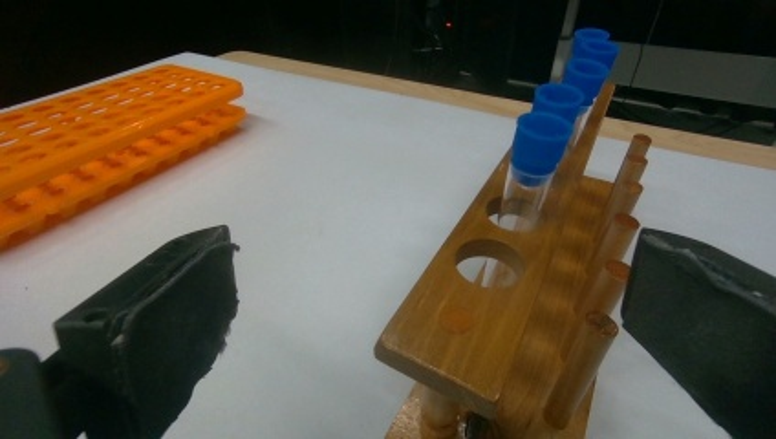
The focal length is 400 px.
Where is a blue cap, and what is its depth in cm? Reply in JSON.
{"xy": [559, 97], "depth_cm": 14.4}
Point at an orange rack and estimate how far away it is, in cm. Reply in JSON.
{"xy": [92, 139], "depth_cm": 29.4}
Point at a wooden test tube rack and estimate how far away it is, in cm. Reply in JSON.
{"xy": [474, 339], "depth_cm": 10.8}
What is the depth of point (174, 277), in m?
0.066
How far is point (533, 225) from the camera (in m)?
0.144
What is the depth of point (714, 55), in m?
1.318
